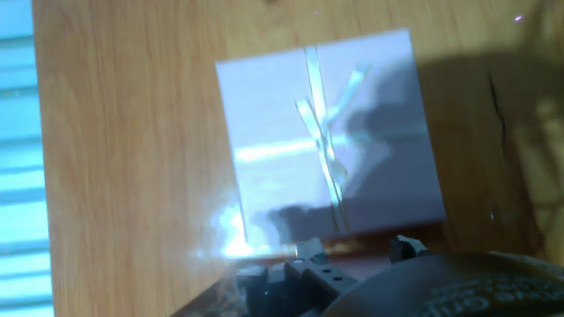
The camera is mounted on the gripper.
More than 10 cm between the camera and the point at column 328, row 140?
yes
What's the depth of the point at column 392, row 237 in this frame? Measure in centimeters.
around 32.7 cm
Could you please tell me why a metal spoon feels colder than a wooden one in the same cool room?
Metal conducts heat away from your hand faster than wood does, so it feels colder even at the same temperature.
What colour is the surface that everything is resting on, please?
Light brown
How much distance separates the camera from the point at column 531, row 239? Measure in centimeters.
around 32.6 cm
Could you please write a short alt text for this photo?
A square, ribbon-tied item lies on a wooden surface, seen from above a gripper.
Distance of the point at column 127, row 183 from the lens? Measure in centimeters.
around 33.5 cm
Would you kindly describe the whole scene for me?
The photo looks down at a pale, square item with a shiny ribbon tied across it, resting on a wood-grain surface. Bright light reflects off the surface, and shadows fall across the right side. Dark gripper parts show along the bottom, and a bright blue striped area runs down the left edge.
